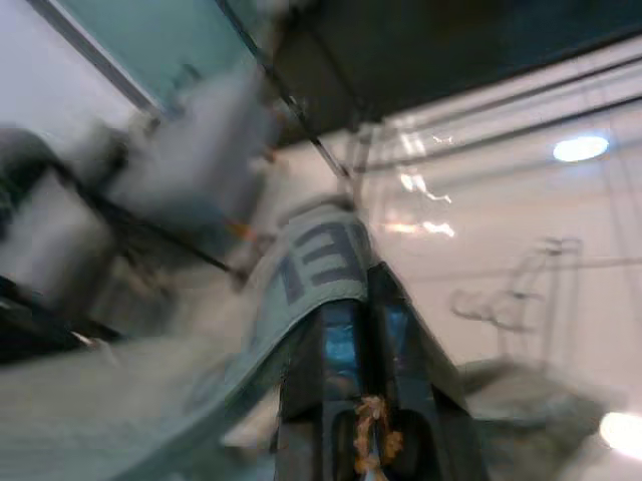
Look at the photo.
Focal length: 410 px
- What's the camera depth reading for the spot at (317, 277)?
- Approximately 3.5 in
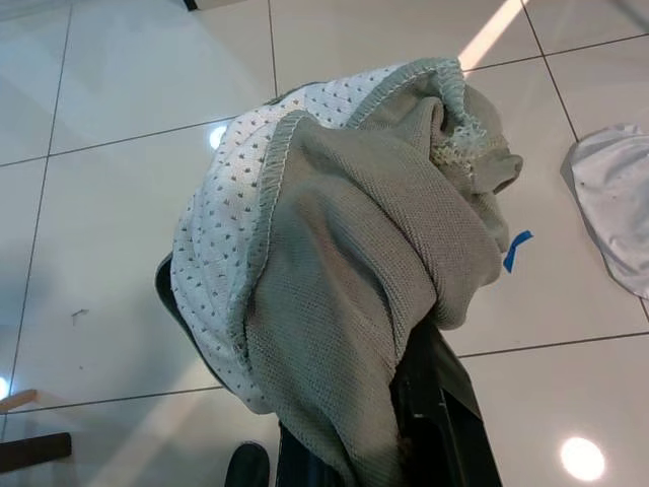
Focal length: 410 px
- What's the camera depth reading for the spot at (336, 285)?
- Approximately 2.6 in
